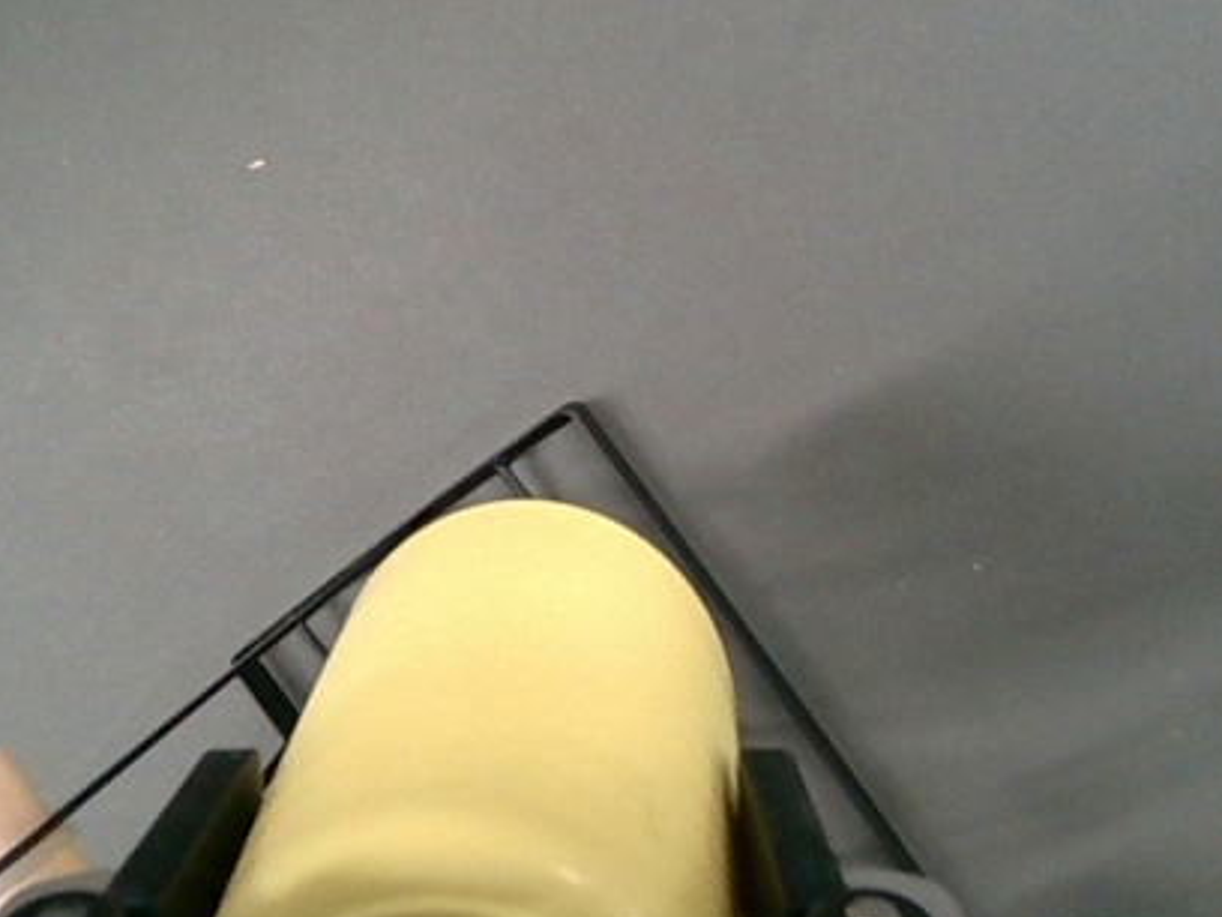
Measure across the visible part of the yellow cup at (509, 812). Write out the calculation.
Actual size ≈ 5.8 cm
Opposite edges: (262, 812), (729, 812)
Apparent size = 729 − 262 = 467 px
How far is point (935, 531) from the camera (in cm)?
30.4
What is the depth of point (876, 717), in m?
0.32
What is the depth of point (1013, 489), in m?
0.30
